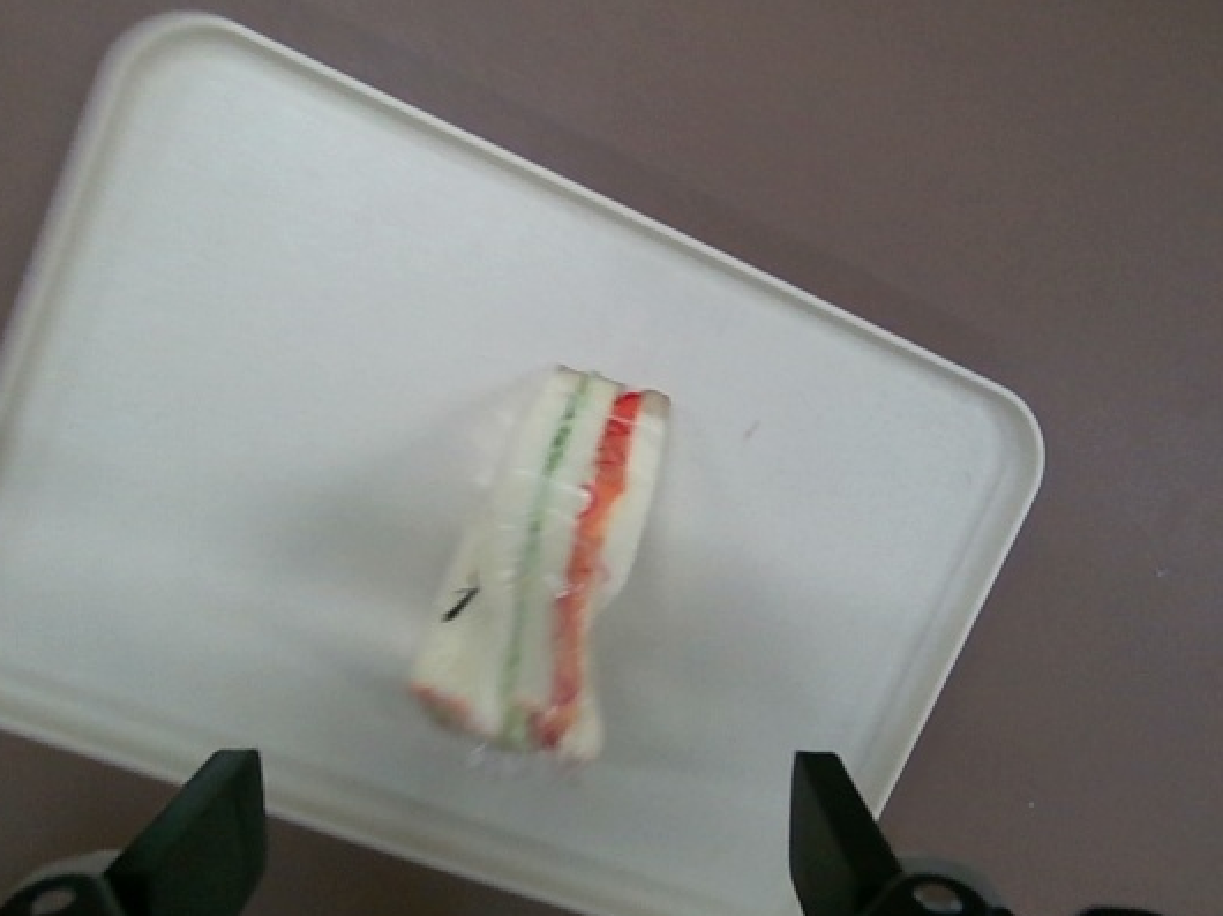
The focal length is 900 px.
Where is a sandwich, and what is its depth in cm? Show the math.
Pixel: (550, 573)
Opposite edges: (498, 744), (579, 372)
Span in the image = sqrt((579 - 498)**2 + (744 - 372)**2) = 381 px
Actual span ~ 14.7 cm
Distance from the camera = focal length * actual span / span in the image = 900 * 14.7 / 381 = 34.7 cm
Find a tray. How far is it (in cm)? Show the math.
Pixel: (204, 331)
Opposite edges: (9, 327), (909, 751)
Span in the image = sqrt((909 - 9)**2 + (751 - 327)**2) = 995 px
Actual span ~ 39.1 cm
Distance from the camera = focal length * actual span / span in the image = 900 * 39.1 / 995 = 35.4 cm
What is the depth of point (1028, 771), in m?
0.393
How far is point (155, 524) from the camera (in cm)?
33.3
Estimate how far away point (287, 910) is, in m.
0.364
